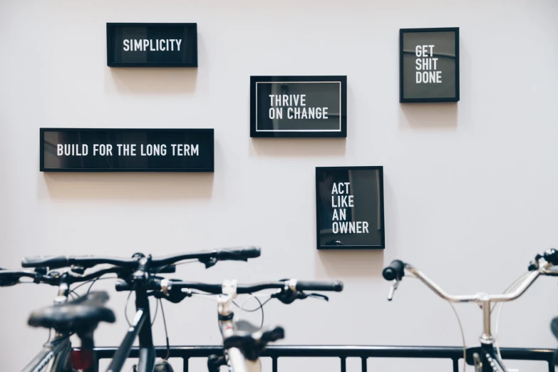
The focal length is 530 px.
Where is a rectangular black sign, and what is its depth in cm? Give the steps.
Location: (126, 150)
Endpoints: (40, 149), (213, 150)
Size in pixels = √((213 − 40)² + (150 − 149)²) = 173 px
Physical size ≈ 62.6 cm
Distance from the camera = focal length × physical size / size in pixels = 530 × 62.6 / 173 = 191.8 cm
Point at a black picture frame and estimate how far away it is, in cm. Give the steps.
Location: (125, 170)
Endpoints: (39, 150), (214, 153)
Size in pixels = √((214 − 39)² + (153 − 150)²) = 175 px
Physical size ≈ 63.5 cm
Distance from the camera = focal length × physical size / size in pixels = 530 × 63.5 / 175 = 192.3 cm
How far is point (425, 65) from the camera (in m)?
1.935
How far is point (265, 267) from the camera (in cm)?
195.1
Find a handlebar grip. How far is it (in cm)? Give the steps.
Location: (46, 261)
Endpoints: (21, 261), (69, 261)
Size in pixels = 69 − 21 = 48 px
Physical size ≈ 11.5 cm
Distance from the camera = focal length × physical size / size in pixels = 530 × 11.5 / 48 = 127.0 cm
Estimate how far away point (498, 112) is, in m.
1.950
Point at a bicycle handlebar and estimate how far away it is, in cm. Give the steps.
Location: (135, 259)
Endpoints: (21, 264), (259, 253)
Size in pixels = √((259 − 21)² + (264 − 253)²) = 238 px
Physical size ≈ 57.8 cm
Distance from the camera = focal length × physical size / size in pixels = 530 × 57.8 / 238 = 128.7 cm
